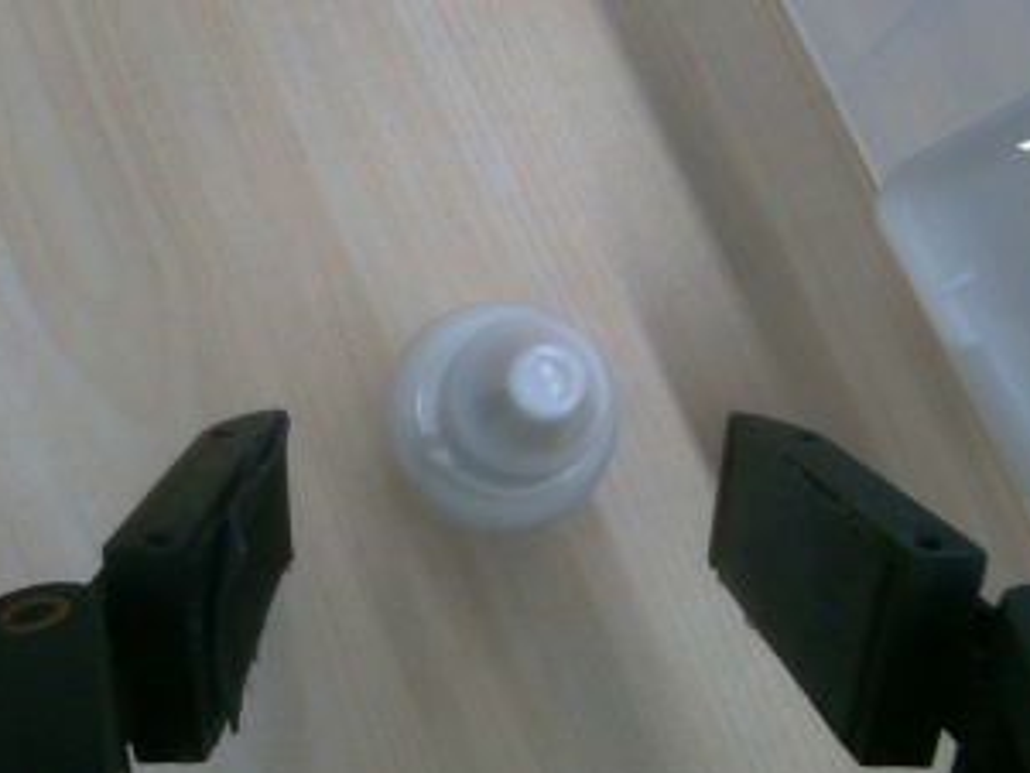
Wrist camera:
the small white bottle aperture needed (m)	0.04
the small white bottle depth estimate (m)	0.14
